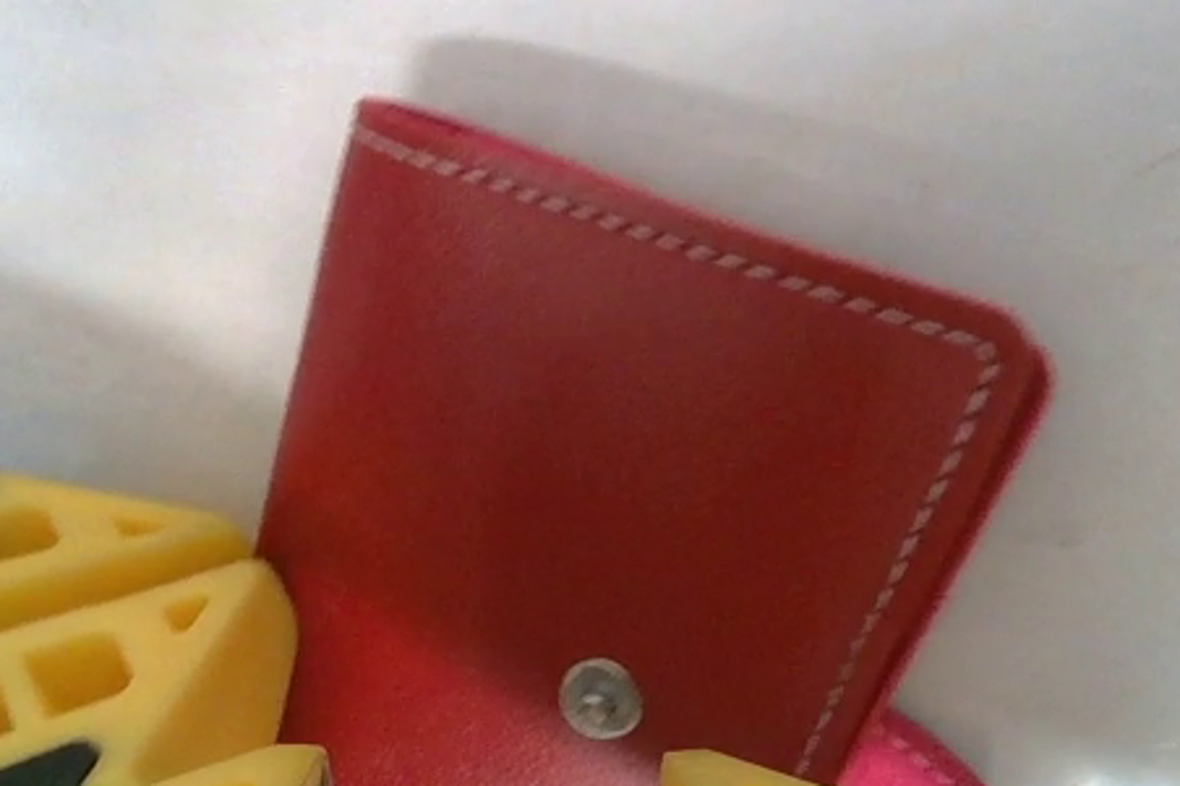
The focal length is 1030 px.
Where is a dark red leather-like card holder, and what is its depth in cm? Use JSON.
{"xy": [604, 421], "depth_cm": 10.5}
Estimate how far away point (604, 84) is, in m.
0.12
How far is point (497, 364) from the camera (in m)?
0.11
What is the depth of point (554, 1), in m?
0.12
